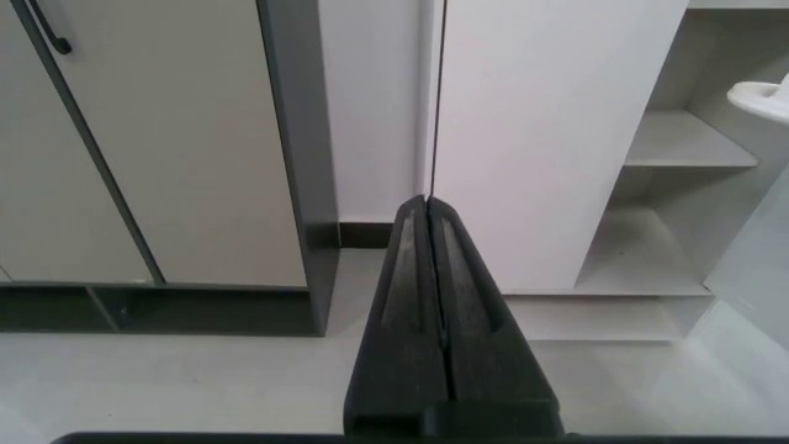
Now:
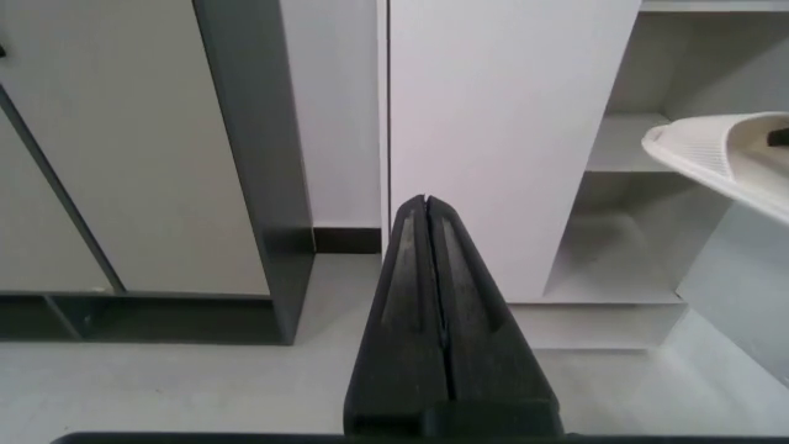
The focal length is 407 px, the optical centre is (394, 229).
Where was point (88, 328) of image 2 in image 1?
[125, 320]
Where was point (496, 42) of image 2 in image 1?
[545, 39]
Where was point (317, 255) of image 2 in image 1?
[342, 250]
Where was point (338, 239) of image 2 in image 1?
[364, 234]
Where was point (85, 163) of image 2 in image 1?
[137, 157]
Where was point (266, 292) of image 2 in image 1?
[304, 284]
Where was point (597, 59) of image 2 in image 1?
[642, 56]
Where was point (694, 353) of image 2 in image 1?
[719, 345]
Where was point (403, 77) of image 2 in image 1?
[453, 73]
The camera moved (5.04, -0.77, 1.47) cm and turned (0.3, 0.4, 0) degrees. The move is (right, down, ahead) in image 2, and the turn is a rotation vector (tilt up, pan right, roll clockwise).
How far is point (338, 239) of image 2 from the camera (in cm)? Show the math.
In image 1: (364, 234)
Lens distortion: small
Corrected for the turn = (364, 234) rotated by (-0.3, -0.4, 0) degrees = (361, 236)
Disparity in x = 361 - 338 = 23 px
Pixels from centre = 361 - 394 = -33 px
Depth = (focal length × move right - pixels from centre × move ahead) / disparity = (407 × 5.04 - (-33) × 1.47) / 23 = (2051.28 - (-48.51)) / 23 = 2099.79 / 23 = 91.3 cm
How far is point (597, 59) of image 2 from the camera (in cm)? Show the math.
In image 1: (642, 56)
Lens distortion: small
Corrected for the turn = (642, 56) rotated by (-0.3, -0.4, 0) degrees = (638, 59)
Disparity in x = 638 - 597 = 41 px
Pixels from centre = 638 - 394 = 244 px
Depth = (focal length × move right - pixels from centre × move ahead) / disparity = (407 × 5.04 - 244 × 1.47) / 41 = (2051.28 - 358.68) / 41 = 1692.6 / 41 = 41.3 cm
